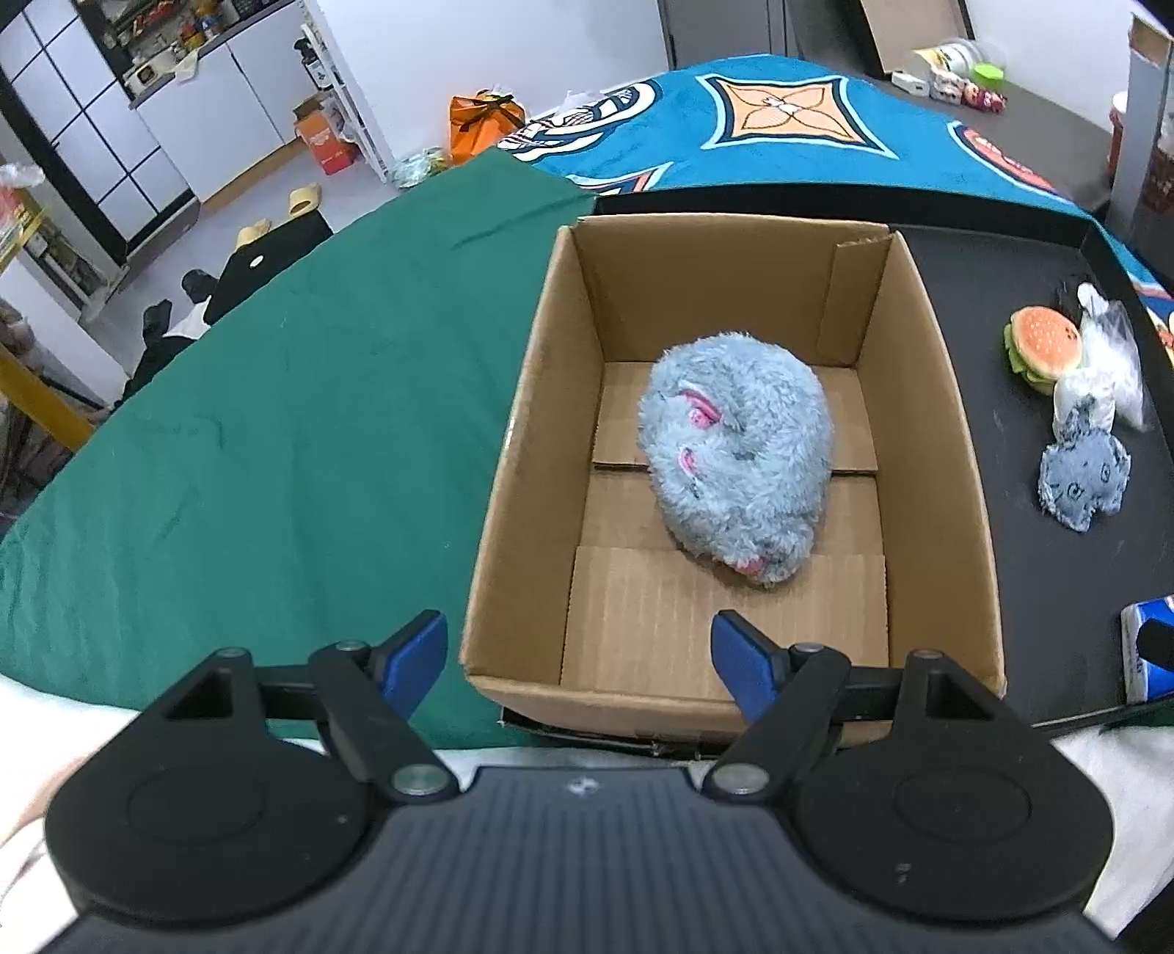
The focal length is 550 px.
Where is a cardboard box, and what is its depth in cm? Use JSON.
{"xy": [513, 470], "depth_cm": 16.4}
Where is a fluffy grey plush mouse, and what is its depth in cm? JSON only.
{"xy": [737, 466], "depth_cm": 18.4}
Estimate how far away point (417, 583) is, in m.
0.268
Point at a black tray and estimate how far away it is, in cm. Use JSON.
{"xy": [990, 293], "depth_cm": 26.2}
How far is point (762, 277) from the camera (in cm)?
22.0
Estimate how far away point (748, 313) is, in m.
0.239
